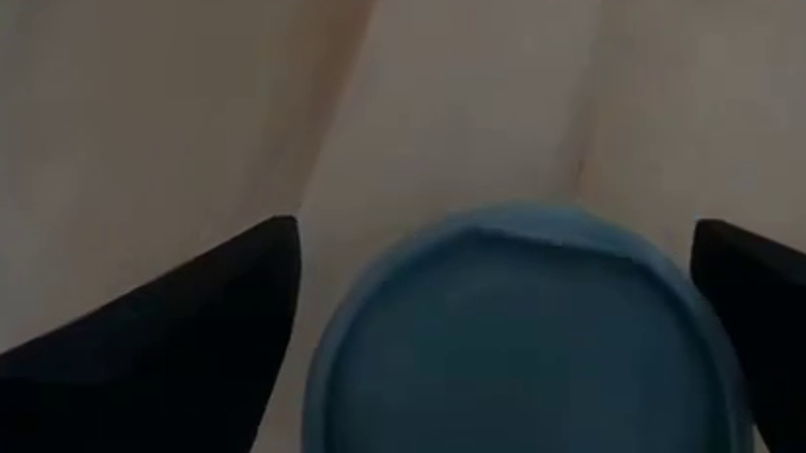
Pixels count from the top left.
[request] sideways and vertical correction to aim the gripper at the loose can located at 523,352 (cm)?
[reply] Adjust 0.1 centimetres right and 0.8 centimetres down.
